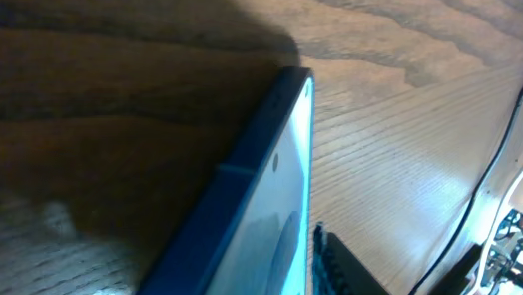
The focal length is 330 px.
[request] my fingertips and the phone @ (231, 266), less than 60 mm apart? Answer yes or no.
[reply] Yes.
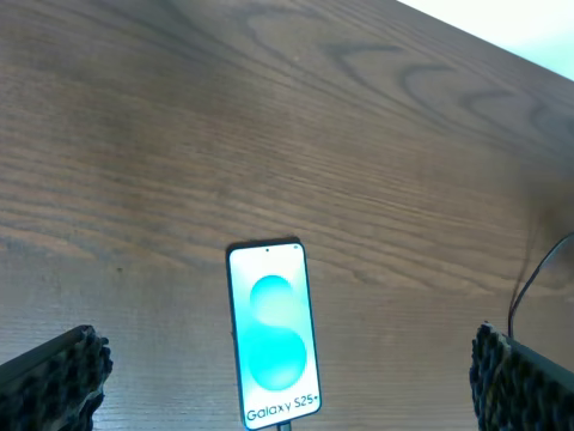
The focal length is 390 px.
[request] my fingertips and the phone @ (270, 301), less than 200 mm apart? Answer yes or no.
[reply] No.
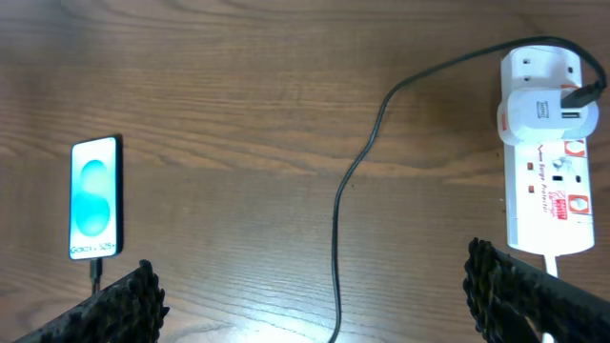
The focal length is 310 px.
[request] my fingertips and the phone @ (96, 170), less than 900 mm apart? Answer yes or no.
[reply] Yes.
